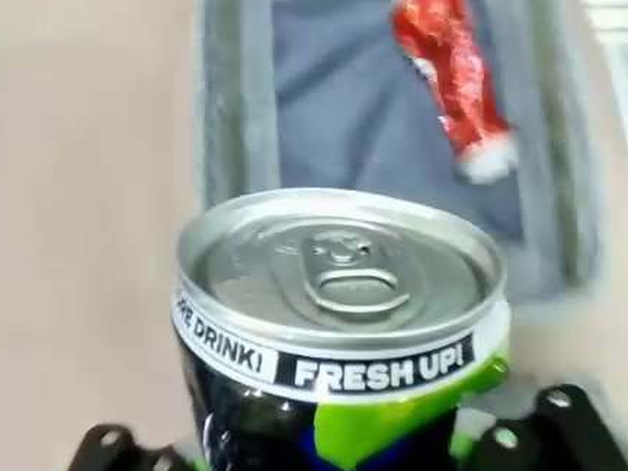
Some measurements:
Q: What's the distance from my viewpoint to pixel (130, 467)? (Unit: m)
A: approximately 0.106 m
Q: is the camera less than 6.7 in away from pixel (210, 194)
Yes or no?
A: no
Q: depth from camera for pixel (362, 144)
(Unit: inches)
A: approximately 14.1 in
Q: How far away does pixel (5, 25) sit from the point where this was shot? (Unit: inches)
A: approximately 17.9 in
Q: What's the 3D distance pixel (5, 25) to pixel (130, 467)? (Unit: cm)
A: approximately 52.6 cm
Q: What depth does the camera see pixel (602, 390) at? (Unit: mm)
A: approximately 313 mm
